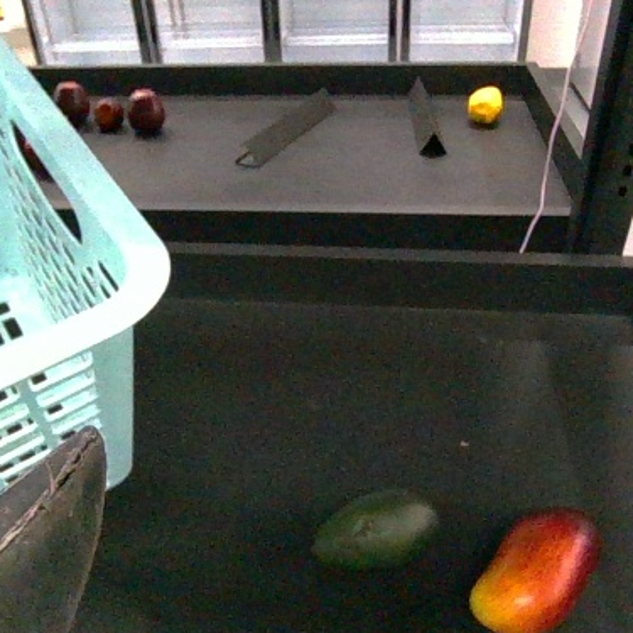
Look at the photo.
Q1. If you scanned the image starting at its right edge, which would you reach last, the avocado or the oblong red-and-yellow fruit at (x=535, y=571)?
A1. the avocado

Q2. From the camera's view, would pushing the oblong red-and-yellow fruit at (x=535, y=571) on its right side make it slide toward the avocado?
A2. yes

